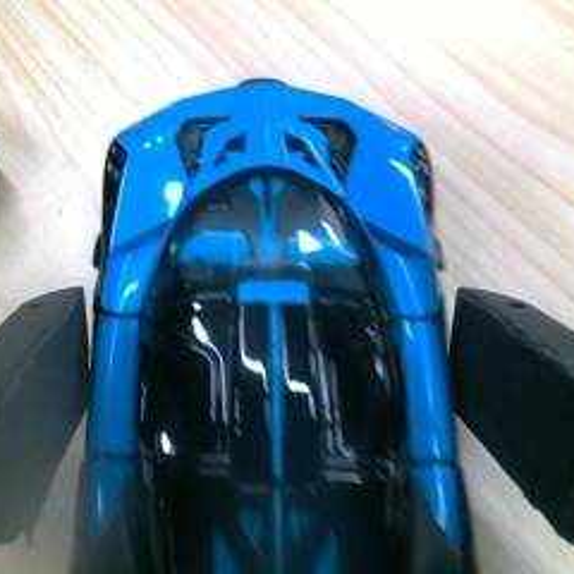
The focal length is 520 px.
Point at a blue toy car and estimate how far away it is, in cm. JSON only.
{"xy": [271, 460], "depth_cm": 7.2}
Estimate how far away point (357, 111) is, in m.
0.09
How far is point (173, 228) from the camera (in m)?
0.09
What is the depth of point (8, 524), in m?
0.06
